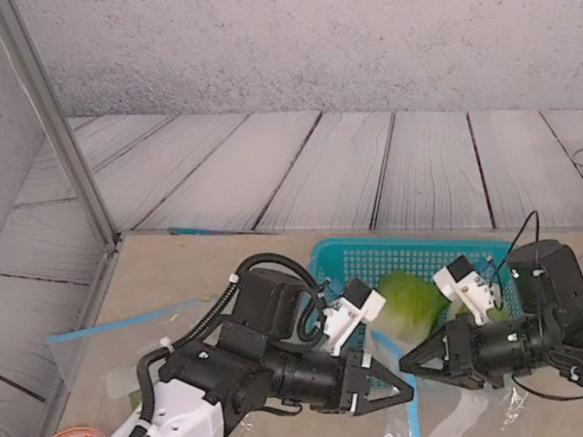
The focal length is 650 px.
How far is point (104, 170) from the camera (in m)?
1.16
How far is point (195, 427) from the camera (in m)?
0.53
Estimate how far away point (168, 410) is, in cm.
53.4
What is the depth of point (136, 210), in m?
1.24
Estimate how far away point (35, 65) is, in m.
0.99
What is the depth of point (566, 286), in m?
0.62
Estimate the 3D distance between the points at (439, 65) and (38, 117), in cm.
64.2
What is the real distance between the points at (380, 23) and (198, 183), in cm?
44.6
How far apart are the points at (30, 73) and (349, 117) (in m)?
0.49
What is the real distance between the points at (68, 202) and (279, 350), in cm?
69.4
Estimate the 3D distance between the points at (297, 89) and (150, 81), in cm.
23.2
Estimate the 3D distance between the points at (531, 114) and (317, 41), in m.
0.37
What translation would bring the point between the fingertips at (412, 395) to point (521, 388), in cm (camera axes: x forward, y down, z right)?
-5.0, -1.5, 11.1
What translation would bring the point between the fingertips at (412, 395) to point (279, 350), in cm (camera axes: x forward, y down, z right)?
-6.5, -5.7, -13.8
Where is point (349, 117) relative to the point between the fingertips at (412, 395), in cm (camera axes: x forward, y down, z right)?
36.1, -40.0, -8.7
